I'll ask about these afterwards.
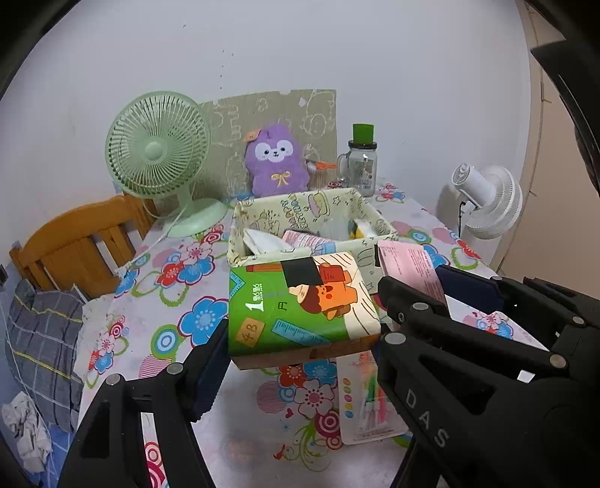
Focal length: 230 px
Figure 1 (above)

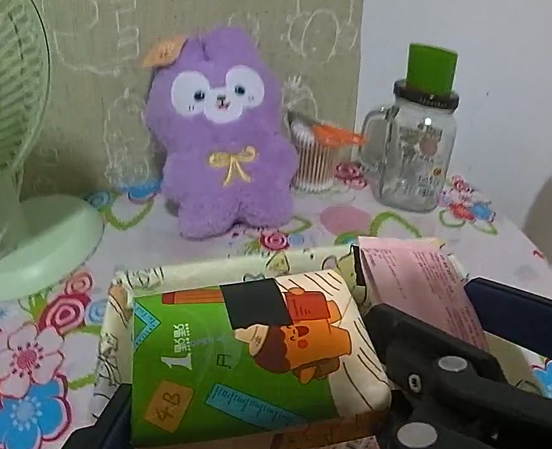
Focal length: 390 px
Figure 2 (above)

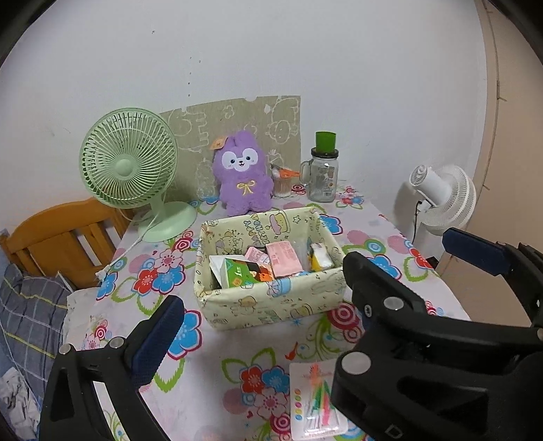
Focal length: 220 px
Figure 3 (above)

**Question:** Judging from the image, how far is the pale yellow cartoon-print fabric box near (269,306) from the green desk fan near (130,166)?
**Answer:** The distance of the pale yellow cartoon-print fabric box near (269,306) from the green desk fan near (130,166) is about 34.5cm.

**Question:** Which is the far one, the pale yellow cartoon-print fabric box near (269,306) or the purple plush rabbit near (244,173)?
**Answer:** Depth comparison of the pale yellow cartoon-print fabric box near (269,306) and the purple plush rabbit near (244,173): the farther is the purple plush rabbit.

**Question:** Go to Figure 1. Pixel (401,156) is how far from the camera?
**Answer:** Pixel (401,156) appears at a camera distance of 66.0cm.

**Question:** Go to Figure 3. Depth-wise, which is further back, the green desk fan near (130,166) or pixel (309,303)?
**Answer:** Of the pair the green desk fan near (130,166) and pixel (309,303), the one farther out is the green desk fan near (130,166).

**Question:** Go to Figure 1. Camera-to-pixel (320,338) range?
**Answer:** The estimated depth of pixel (320,338) from the camera is 9.7cm.

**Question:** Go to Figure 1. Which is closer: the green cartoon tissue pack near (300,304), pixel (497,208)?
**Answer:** Of the green cartoon tissue pack near (300,304) and pixel (497,208), the one in front from the camera's view is the green cartoon tissue pack near (300,304).

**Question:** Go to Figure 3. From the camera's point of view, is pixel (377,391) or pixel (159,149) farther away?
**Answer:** Between pixel (159,149) and pixel (377,391), the one lying at greater depth is pixel (159,149).

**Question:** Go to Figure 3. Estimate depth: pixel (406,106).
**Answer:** The z-distance from the camera to pixel (406,106) is 59.8cm.

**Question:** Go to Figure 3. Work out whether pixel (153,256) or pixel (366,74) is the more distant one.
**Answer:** Checking pixel (153,256) against pixel (366,74), the farther from the camera turns out to be pixel (366,74).

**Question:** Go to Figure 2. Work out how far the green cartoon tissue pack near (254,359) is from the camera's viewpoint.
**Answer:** The depth at the green cartoon tissue pack near (254,359) is 10.2cm.

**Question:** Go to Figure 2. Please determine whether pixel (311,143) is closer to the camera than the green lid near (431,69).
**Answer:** Nope.

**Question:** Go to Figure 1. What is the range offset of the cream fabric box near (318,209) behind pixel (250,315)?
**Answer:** The distance from the camera to the cream fabric box near (318,209) minus the distance to pixel (250,315) comes out to 27.2cm.

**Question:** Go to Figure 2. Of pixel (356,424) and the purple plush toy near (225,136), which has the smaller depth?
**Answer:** Looking at pixel (356,424) and the purple plush toy near (225,136), the camera sits closer to pixel (356,424).

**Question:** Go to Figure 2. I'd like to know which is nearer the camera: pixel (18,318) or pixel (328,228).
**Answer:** Pixel (18,318) and pixel (328,228) differ in depth, and the closer of them is pixel (18,318).

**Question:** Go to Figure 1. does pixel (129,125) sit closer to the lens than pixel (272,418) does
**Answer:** Nope.

